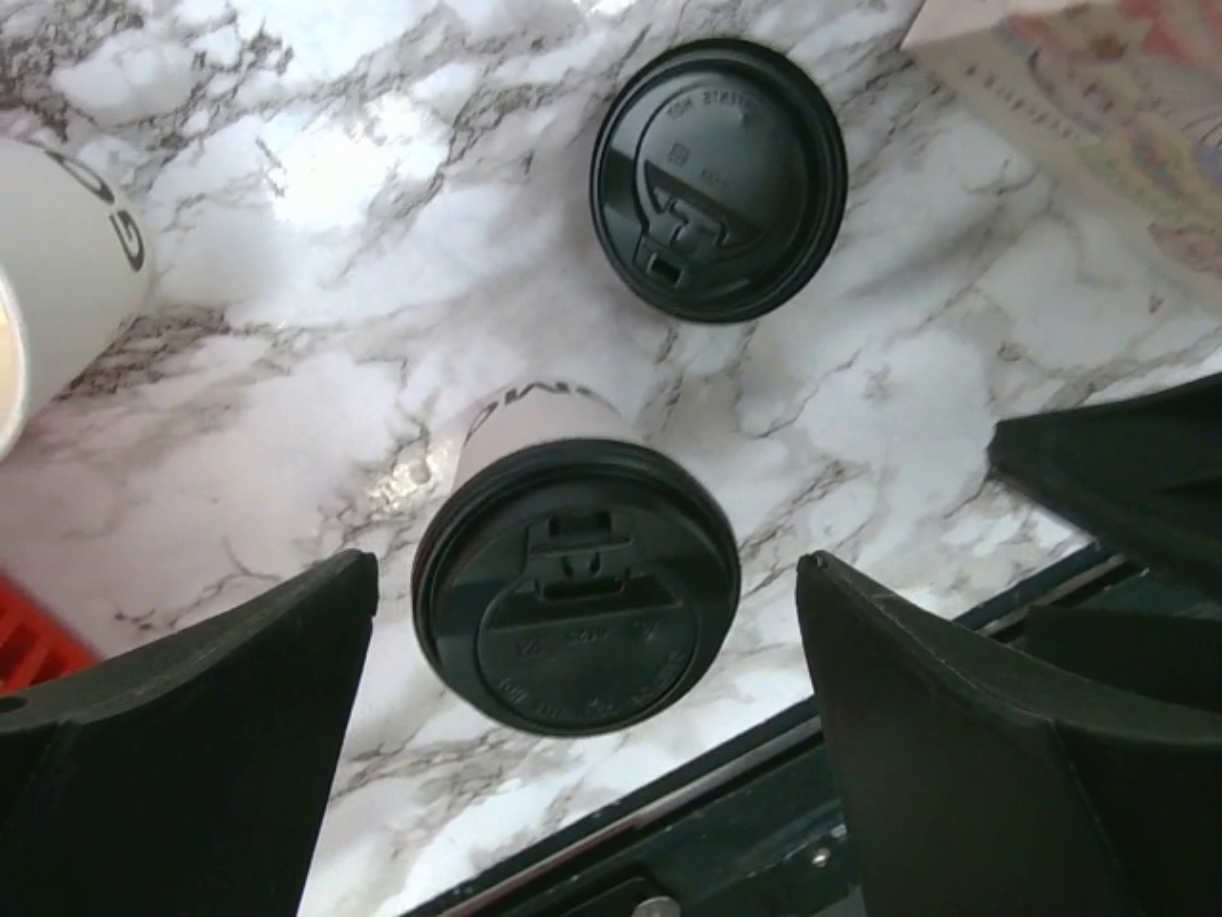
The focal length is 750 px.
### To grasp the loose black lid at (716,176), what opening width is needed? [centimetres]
I'd say 9.1 centimetres.

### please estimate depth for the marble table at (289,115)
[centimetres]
Roughly 23.9 centimetres.

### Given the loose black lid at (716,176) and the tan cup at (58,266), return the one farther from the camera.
The loose black lid sits farther back.

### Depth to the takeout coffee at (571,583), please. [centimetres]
18.9 centimetres.

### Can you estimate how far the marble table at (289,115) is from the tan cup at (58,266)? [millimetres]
approx 95 millimetres

